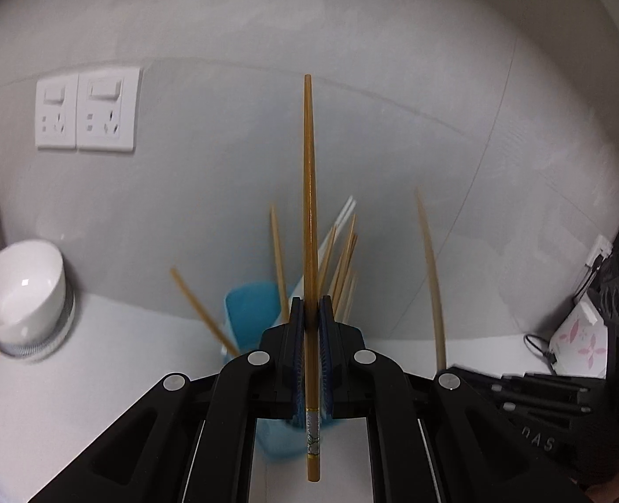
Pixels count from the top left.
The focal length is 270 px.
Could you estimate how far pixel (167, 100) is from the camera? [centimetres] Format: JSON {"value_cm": 20.3}
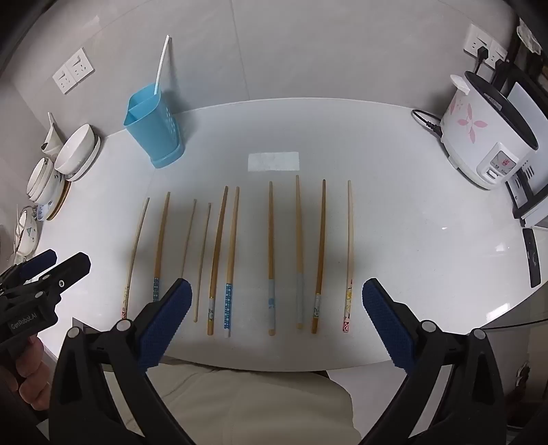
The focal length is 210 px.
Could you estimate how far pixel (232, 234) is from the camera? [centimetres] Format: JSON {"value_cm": 31.9}
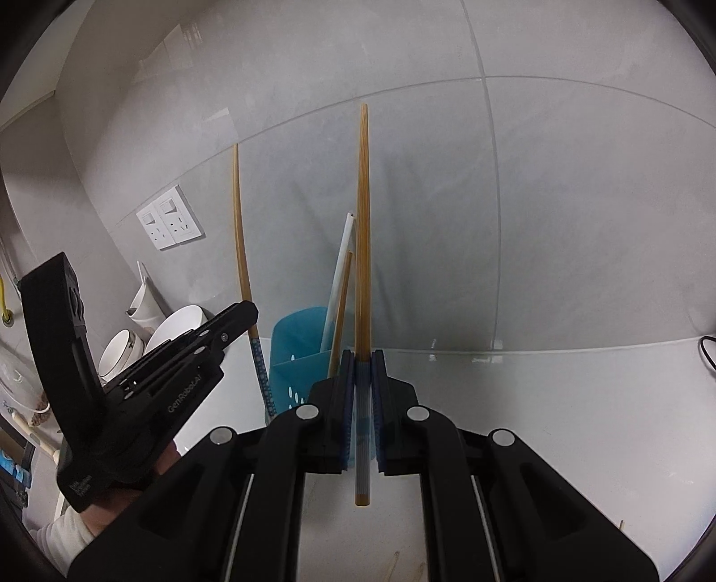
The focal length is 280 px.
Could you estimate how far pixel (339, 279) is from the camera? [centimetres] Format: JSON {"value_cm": 28.2}
